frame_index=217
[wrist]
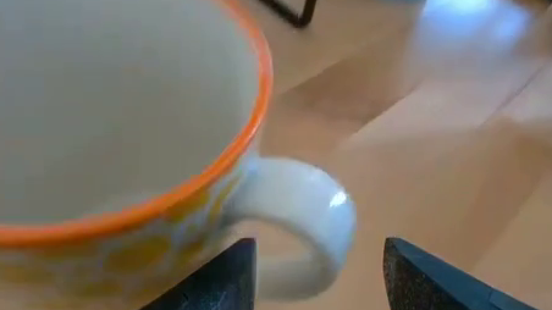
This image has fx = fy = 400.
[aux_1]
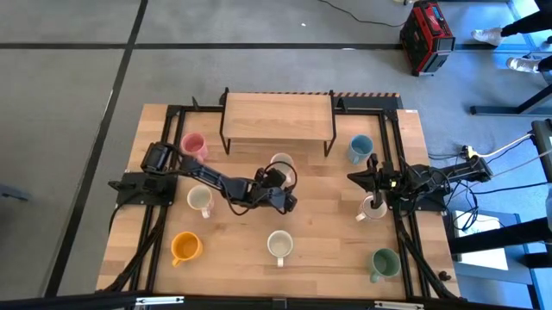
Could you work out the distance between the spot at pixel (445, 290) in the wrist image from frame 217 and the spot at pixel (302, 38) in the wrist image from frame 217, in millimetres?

239 millimeters

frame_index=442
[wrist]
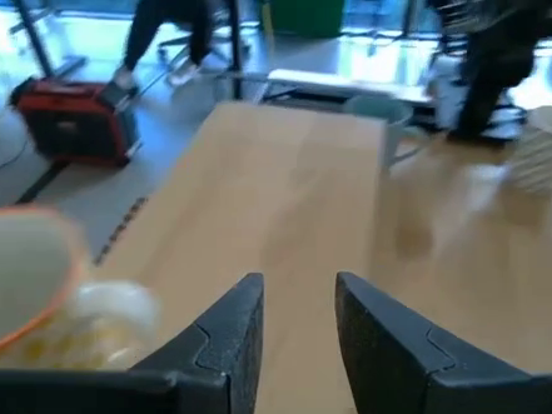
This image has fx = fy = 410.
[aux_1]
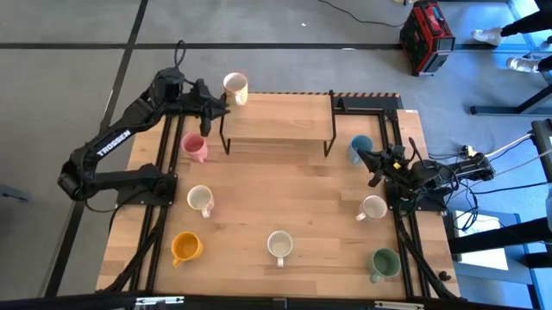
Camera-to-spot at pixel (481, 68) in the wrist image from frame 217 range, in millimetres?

295 millimeters

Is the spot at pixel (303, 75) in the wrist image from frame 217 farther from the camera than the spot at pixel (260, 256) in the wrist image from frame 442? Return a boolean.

false

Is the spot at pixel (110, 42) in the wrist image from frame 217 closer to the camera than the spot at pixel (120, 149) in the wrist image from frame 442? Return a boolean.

true

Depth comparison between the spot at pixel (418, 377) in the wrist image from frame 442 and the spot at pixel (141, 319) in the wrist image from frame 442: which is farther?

the spot at pixel (141, 319) in the wrist image from frame 442

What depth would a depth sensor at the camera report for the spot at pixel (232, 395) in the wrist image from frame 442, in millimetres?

58 millimeters

